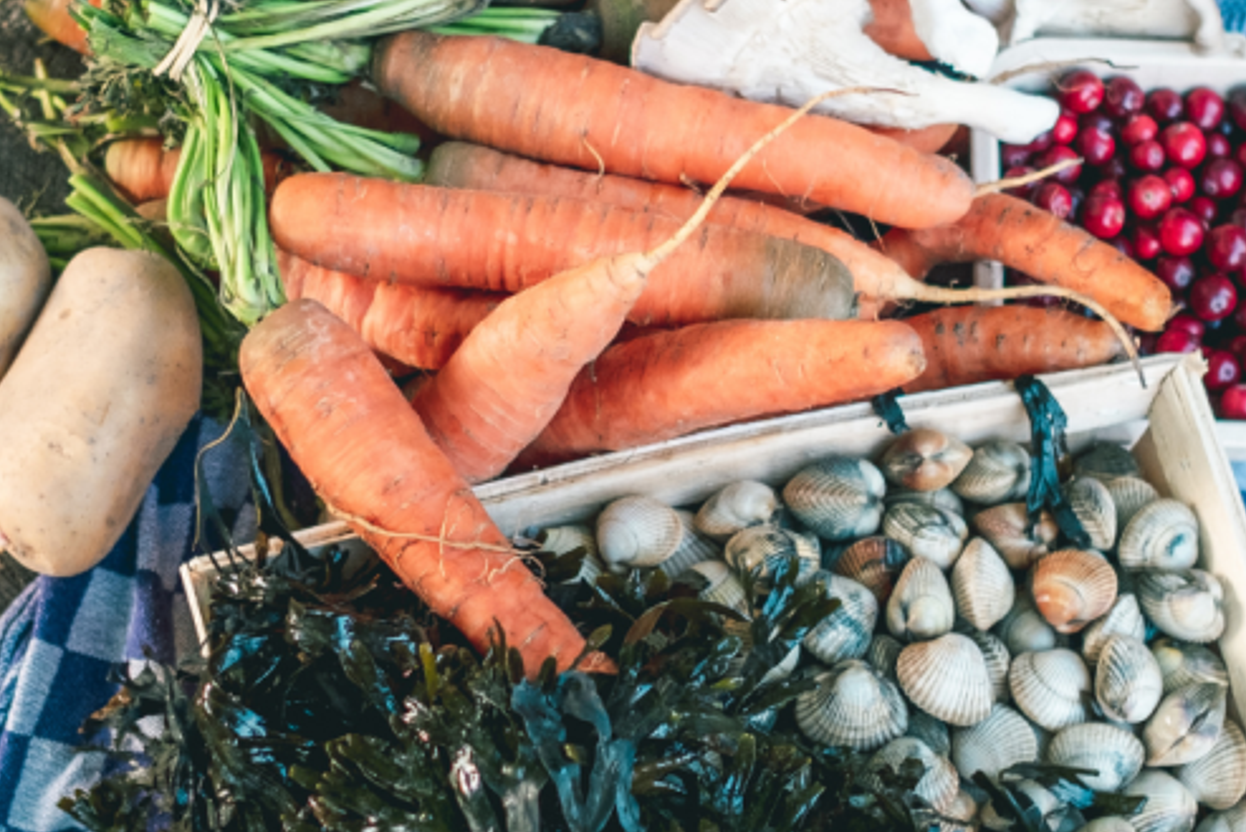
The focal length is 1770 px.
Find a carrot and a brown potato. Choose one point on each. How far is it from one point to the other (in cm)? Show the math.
Carrot: at (653, 127), depth ≈ 54.9 cm
Brown potato: at (87, 410), depth ≈ 51.0 cm
Gap across the image ≈ 18.7 cm
Depth gap = 54.9 − 51.0 = 3.9 cm
Total distance = √(gap across the image² + depth gap²) = √(18.7² + 3.9²) = 19.1 cm
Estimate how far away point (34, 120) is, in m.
0.57
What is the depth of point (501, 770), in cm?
43.0
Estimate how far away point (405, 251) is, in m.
0.54
